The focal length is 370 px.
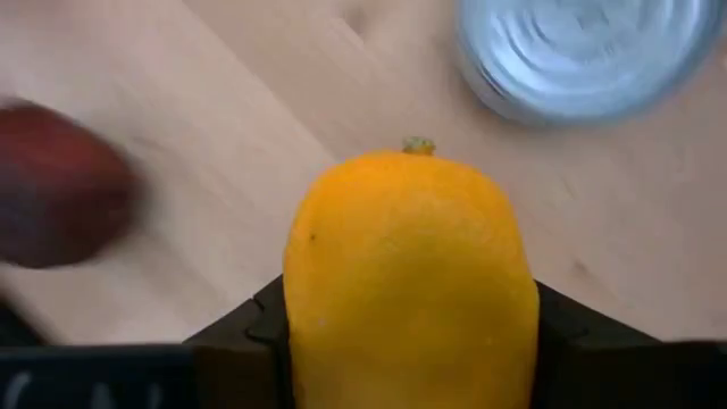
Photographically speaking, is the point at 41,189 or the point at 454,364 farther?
the point at 41,189

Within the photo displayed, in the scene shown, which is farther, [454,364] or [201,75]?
[201,75]

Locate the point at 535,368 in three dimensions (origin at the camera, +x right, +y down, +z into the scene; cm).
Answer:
(3.2, 3.1, 6.8)

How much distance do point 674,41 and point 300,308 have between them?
14.7 centimetres

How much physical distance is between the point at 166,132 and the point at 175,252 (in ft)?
0.202

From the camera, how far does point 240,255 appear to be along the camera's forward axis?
0.608 ft

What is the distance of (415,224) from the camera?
0.217ft

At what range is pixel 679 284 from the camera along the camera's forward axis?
159 mm

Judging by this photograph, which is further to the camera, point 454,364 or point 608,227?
point 608,227

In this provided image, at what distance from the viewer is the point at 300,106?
0.568 ft

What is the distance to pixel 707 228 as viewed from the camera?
0.509 ft

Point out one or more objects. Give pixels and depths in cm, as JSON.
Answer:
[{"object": "round metal can", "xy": [585, 51], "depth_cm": 12.6}, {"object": "yellow-orange lemon", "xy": [409, 278], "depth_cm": 6.5}]

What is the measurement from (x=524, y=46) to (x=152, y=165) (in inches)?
6.96

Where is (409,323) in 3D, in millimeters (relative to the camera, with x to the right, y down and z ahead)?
(8, 22, 65)

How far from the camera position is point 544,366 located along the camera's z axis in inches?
2.57

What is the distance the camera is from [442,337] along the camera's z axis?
6.5 cm

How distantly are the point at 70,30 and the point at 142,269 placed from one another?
12.6 centimetres

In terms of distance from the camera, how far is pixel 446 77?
16.3cm
